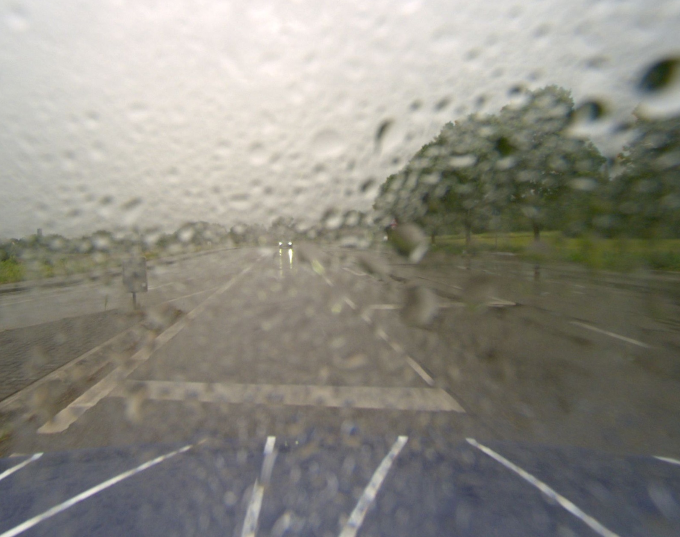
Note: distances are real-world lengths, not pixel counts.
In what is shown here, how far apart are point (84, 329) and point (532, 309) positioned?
8811mm

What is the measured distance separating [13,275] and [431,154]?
34759 mm

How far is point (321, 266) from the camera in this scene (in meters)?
20.5

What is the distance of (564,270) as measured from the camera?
22.7 metres

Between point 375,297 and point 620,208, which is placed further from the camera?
point 620,208

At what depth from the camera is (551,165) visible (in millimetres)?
25804

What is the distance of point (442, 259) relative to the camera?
83.6ft

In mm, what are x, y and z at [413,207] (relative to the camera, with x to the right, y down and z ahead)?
(8990, -8058, 53272)

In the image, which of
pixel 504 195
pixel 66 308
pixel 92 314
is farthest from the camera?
pixel 504 195

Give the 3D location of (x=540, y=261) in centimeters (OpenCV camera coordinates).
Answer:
(1008, -47, 2257)

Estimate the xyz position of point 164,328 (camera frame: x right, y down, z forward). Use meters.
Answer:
(-3.32, 1.13, 6.88)

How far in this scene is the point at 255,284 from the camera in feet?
45.0

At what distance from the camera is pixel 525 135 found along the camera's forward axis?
2642cm

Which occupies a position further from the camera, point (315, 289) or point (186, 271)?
point (186, 271)

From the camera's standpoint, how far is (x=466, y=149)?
117ft

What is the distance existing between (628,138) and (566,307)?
1851cm

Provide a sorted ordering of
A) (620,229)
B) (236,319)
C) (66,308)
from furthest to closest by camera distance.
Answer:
(620,229)
(66,308)
(236,319)

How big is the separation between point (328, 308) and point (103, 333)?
4.79 m

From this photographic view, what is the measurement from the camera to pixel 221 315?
8.28 meters

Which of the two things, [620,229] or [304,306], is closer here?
[304,306]

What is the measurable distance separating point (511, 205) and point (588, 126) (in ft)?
30.9

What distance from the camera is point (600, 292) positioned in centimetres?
1151

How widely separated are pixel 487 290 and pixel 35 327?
11.3 metres
